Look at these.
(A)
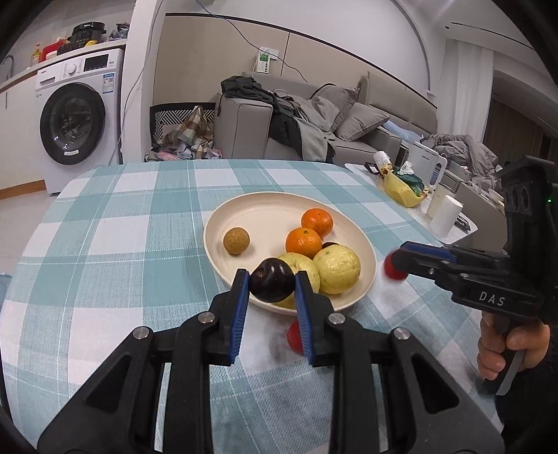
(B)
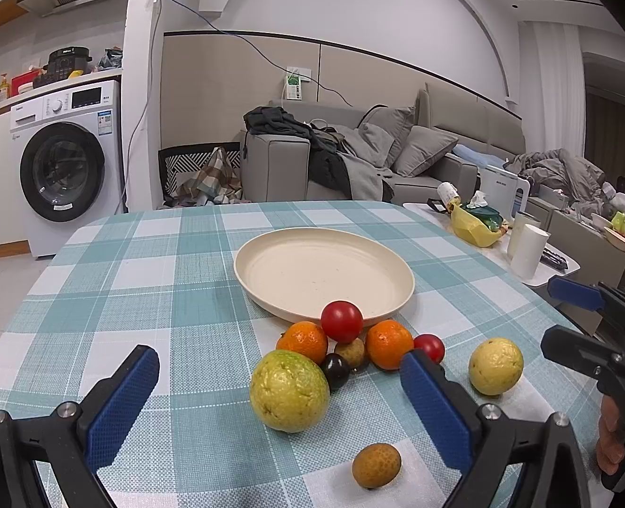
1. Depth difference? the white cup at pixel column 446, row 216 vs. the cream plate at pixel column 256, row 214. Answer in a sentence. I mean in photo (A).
It's 29 cm farther away.
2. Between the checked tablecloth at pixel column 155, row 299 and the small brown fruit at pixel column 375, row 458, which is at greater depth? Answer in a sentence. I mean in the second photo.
The checked tablecloth is further away.
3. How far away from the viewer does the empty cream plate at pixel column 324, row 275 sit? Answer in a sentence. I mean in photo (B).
That's 39 cm.
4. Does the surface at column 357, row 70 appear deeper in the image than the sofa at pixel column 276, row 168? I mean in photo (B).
yep
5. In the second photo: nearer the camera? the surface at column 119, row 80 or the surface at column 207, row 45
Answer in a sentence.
The surface at column 119, row 80 sits closer.
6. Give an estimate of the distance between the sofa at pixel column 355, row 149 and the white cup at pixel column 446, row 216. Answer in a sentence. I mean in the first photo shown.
The distance is about 121 cm.
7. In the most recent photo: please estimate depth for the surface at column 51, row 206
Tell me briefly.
About 108 cm from the camera.
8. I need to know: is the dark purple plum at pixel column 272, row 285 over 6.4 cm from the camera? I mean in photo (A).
yep
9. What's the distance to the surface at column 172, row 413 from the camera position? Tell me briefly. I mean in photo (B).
Looks like 18 cm.
